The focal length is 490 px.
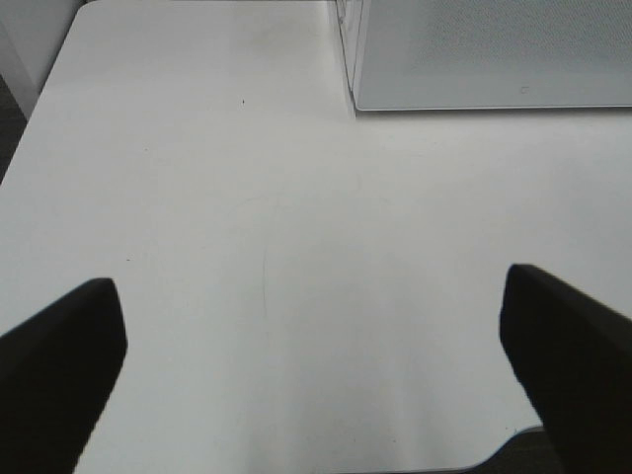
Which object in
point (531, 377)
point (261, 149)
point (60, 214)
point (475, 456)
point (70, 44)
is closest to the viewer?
point (531, 377)

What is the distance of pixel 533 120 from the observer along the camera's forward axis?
21.98 inches

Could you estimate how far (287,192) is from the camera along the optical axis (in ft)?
1.589

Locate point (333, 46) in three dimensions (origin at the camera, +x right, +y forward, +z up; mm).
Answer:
(25, 644, 222)

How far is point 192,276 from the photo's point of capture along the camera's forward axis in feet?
1.386

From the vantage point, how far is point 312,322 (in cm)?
39.8

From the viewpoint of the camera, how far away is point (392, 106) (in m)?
0.532

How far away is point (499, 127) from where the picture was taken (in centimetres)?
55.0

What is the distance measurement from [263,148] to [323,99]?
4.24 inches

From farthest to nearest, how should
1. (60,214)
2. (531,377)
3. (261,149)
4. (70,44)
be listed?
(70,44)
(261,149)
(60,214)
(531,377)

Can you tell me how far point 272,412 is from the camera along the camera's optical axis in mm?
354

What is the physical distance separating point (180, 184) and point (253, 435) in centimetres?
25.2

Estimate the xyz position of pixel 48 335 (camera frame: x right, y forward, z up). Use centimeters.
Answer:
(-4.9, 9.1, -2.2)

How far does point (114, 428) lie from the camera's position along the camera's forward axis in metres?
0.344

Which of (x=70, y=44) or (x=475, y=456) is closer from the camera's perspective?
(x=475, y=456)

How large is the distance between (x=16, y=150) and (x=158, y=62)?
0.649 feet

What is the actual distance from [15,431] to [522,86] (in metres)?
0.547

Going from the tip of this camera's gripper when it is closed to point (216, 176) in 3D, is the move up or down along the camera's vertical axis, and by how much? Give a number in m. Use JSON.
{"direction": "up", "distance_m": 0.072}

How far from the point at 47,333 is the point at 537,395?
4.01 inches

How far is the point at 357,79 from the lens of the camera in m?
0.506

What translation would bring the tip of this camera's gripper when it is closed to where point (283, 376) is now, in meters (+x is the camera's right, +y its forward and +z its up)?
(-0.023, 0.249, -0.090)

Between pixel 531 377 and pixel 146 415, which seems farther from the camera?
pixel 146 415

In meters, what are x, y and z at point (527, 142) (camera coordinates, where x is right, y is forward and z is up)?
(0.233, 0.536, 0.079)

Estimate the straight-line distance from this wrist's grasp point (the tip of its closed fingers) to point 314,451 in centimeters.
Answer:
25.4

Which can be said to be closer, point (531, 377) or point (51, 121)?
point (531, 377)

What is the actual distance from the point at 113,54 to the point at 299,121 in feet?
0.876

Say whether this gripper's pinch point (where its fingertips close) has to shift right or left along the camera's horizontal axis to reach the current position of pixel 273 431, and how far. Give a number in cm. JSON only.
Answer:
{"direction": "left", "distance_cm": 2.9}
